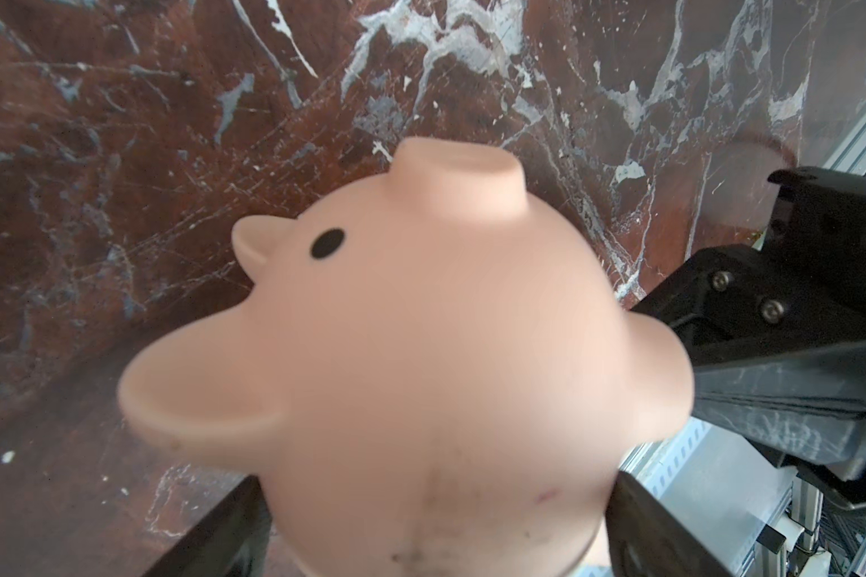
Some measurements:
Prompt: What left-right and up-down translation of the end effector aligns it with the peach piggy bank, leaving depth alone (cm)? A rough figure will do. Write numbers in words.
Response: Left zero centimetres / up five centimetres

